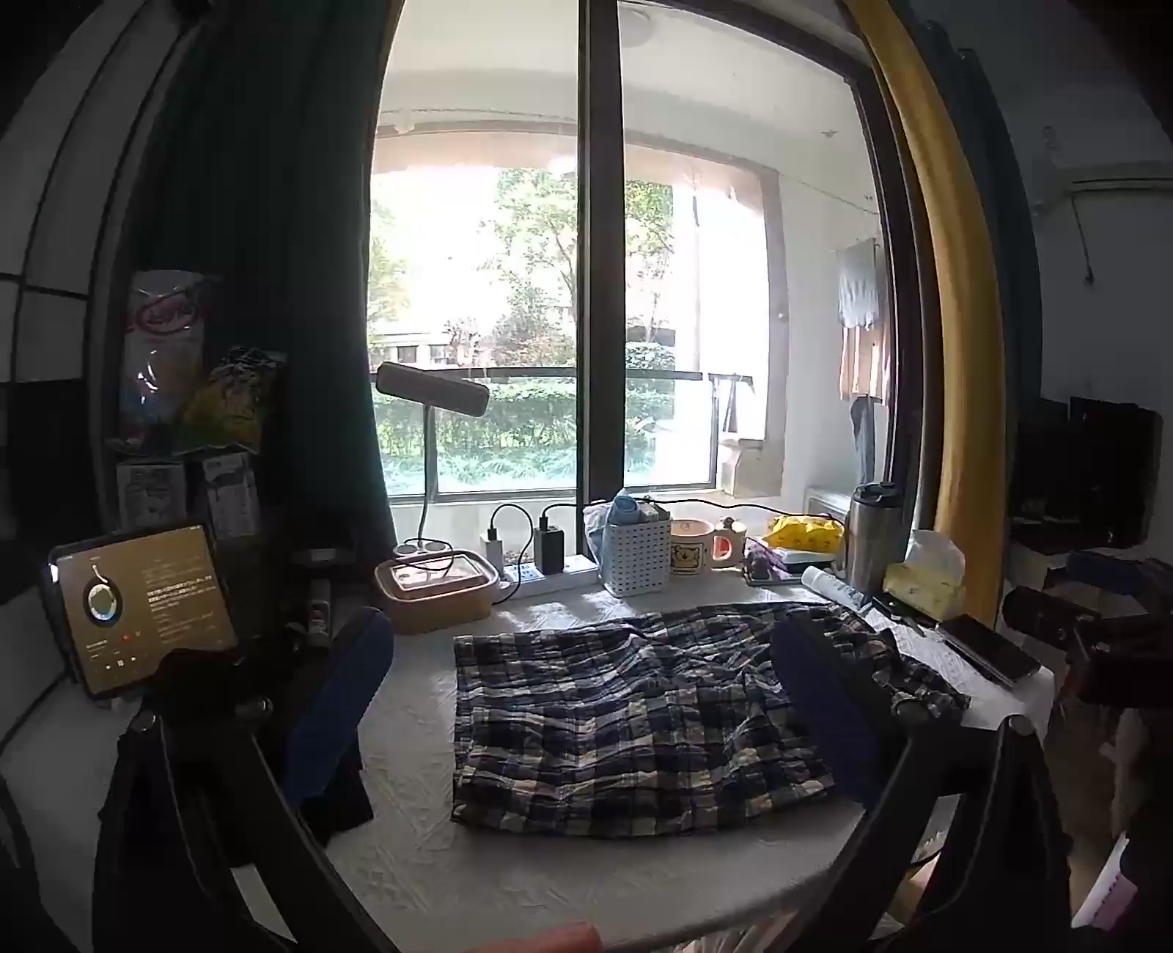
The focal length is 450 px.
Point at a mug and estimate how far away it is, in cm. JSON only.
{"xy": [694, 537], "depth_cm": 69.3}
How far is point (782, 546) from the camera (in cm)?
72.0
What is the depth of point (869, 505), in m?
0.552
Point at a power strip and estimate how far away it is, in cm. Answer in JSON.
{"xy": [580, 574], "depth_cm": 70.1}
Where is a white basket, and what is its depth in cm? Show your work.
Position in the image: (637, 561)
Edge pixels: (602, 558), (669, 558)
Size in the image = 669 − 602 = 67 px
Actual size ≈ 10.3 cm
Distance = focal length × actual size / size in the image = 450 × 10.3 / 67 = 69.2 cm
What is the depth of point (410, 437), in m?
2.032
